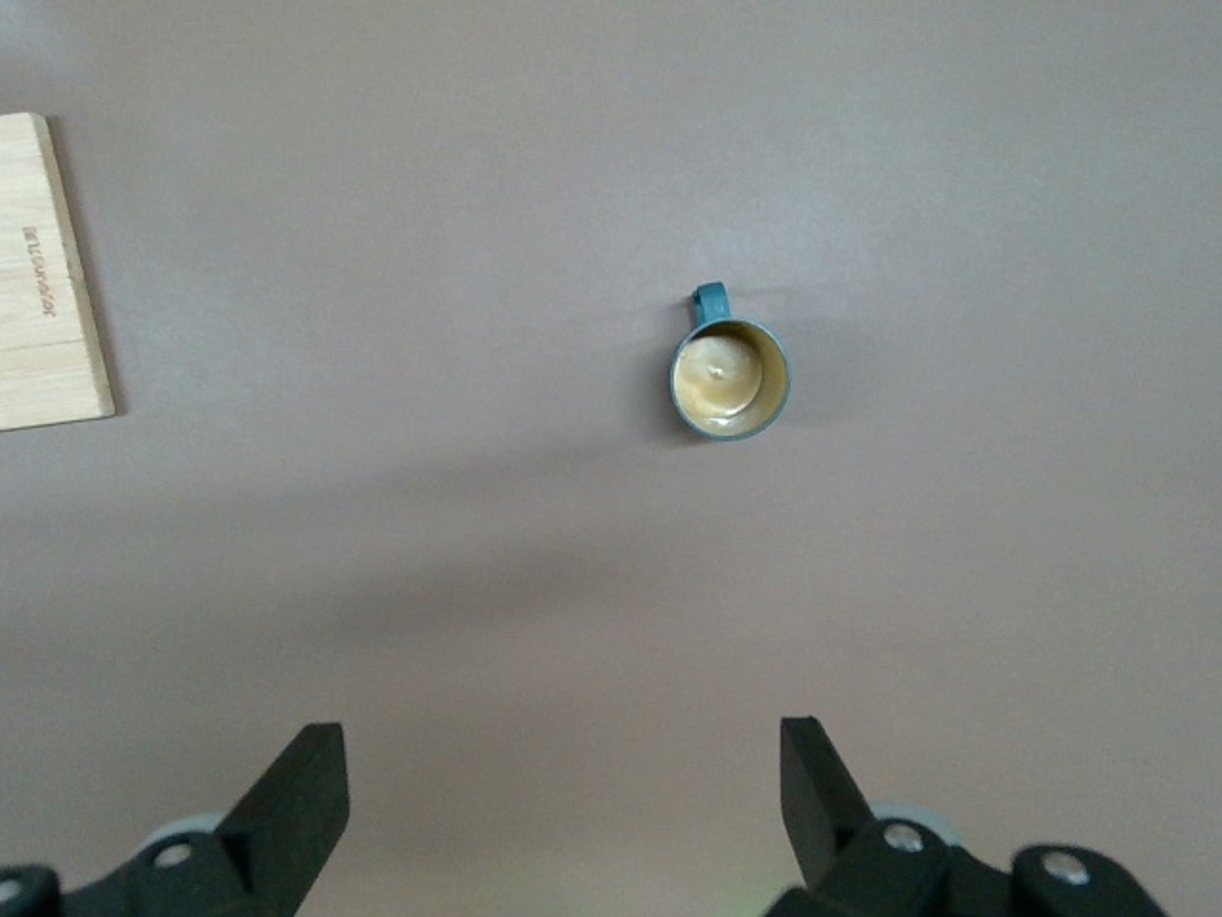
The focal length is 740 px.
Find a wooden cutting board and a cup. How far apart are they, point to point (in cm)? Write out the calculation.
Wooden cutting board: pixel (52, 373), depth ~ 60.0 cm
Cup: pixel (728, 367), depth ~ 58.3 cm
Difference in the image plane ~ 55.1 cm
Depth difference = 60.0 - 58.3 = 1.7 cm
Distance = sqrt(difference in the image plane**2 + depth difference**2) = sqrt(55.1**2 + 1.7**2) = 55.1 cm
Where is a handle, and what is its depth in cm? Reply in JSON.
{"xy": [711, 300], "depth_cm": 52.5}
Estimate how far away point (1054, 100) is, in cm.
54.1
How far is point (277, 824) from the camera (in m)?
0.12
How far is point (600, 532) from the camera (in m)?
0.61
